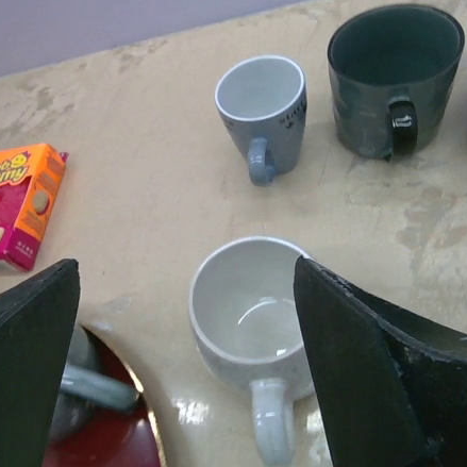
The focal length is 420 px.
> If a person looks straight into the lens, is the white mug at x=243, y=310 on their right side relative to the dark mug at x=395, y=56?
yes
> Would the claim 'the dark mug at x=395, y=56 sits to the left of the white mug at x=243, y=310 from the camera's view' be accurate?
no
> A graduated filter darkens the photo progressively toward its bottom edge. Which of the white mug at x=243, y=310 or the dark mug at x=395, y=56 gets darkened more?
the white mug
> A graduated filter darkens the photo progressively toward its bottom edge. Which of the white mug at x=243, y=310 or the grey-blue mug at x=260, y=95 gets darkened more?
the white mug
